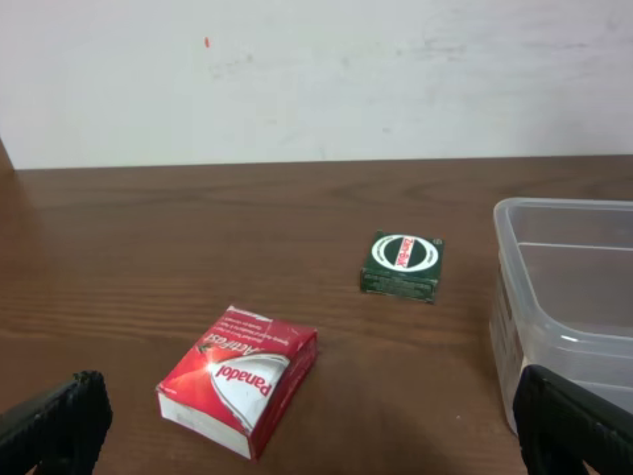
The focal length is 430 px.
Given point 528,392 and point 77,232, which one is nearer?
point 528,392

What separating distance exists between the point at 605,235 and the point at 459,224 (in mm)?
163

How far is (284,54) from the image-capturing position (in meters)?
0.545

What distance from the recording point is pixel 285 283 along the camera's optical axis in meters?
0.392

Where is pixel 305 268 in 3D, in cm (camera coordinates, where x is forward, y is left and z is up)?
(40.8, 1.1, -2.9)

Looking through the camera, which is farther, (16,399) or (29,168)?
(29,168)

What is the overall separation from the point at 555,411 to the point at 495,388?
0.745 ft

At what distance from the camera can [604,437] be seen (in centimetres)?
6.8

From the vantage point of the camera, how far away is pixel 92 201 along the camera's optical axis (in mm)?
564

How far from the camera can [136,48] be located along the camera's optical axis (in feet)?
1.826

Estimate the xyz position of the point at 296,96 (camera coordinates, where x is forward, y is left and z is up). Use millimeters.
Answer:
(573, 28, 188)

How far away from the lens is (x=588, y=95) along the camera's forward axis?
540mm

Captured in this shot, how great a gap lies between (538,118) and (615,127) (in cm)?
9.7

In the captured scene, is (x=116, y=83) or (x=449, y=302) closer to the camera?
(x=449, y=302)

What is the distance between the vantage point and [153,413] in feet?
0.921

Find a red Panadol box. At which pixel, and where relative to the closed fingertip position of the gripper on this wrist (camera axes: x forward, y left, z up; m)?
(239,397), offset (0.150, 0.040, -0.059)

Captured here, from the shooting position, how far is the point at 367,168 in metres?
0.591

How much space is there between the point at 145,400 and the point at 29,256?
0.275 meters
